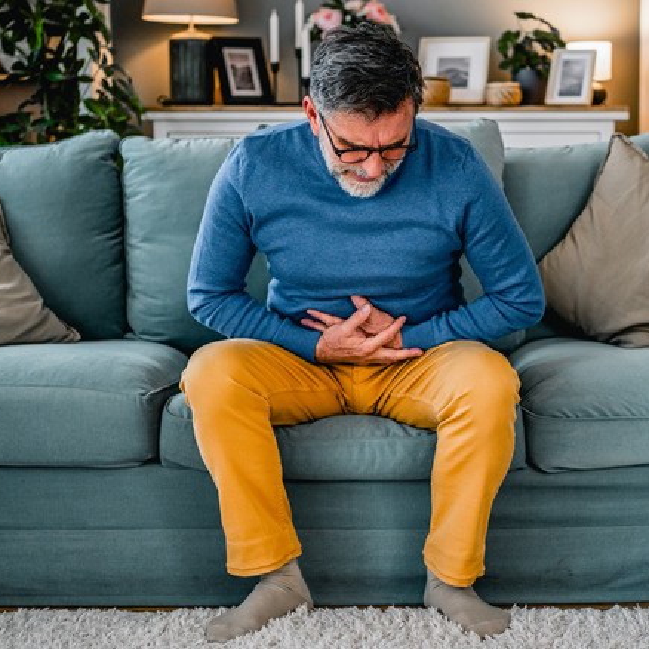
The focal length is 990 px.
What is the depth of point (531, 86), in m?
4.297
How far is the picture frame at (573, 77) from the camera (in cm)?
427.3
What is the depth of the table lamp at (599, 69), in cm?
451.2
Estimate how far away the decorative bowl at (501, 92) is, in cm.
420.5
